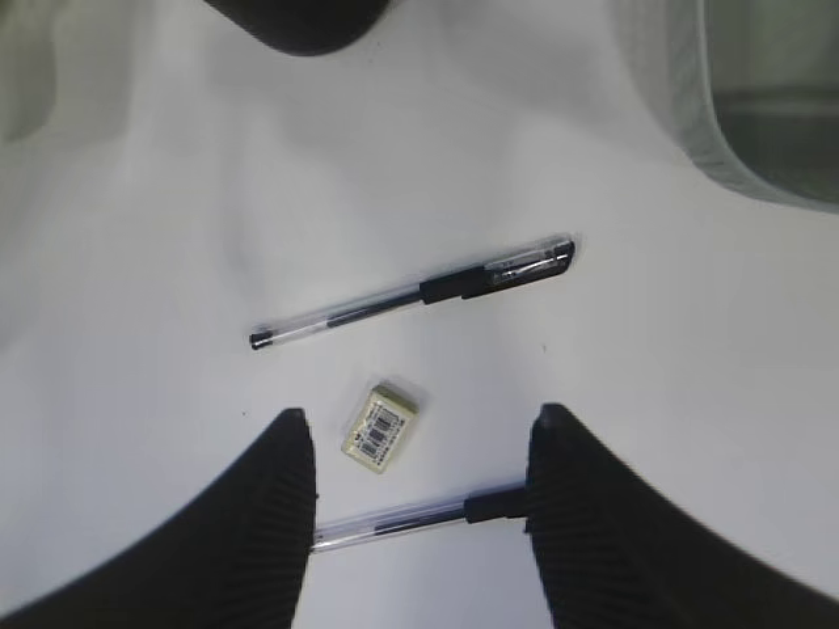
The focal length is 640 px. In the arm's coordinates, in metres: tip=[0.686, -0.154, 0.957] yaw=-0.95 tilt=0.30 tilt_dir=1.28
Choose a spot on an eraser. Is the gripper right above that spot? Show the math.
Eraser: pixel (382, 426)
Spot straight below the gripper: (478, 280)
Gap right in the picture ≈ -0.040 m
Gap up in the picture ≈ -0.065 m
Picture right, in the arm's axes = (cos(yaw), sin(yaw)) = (cos(-0.95), sin(-0.95)) = (0.582, -0.813)
Picture up, in the arm's axes = (-sin(yaw), cos(yaw)) = (0.813, 0.582)
Move = gap right × picture right + gap up × picture up = -0.040 × (0.582, -0.813) + (-0.065) × (0.813, 0.582) = (-0.076, -0.005) m
Goal = tip + move = (0.686, -0.154) + (-0.076, -0.005) = (0.610, -0.159) m
Length of the move = √((-0.076)² + (-0.005)²) = 0.076 m
Lined up (within 0.02 m)? 0.076 ≥ 0.02, so no
